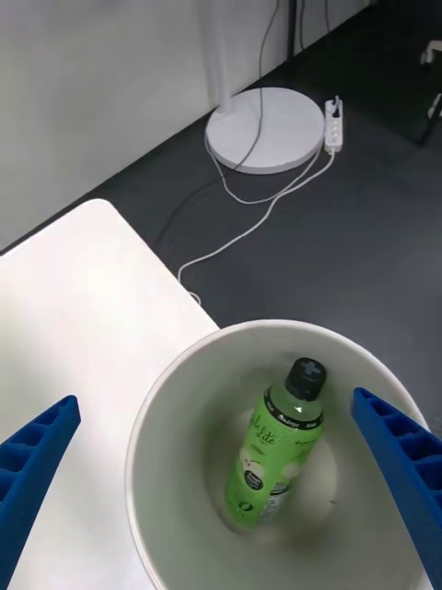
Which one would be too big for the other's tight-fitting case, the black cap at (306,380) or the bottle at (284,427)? The bottle.
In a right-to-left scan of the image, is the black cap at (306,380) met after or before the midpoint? Before.
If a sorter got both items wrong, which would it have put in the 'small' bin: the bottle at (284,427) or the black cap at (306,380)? The bottle.
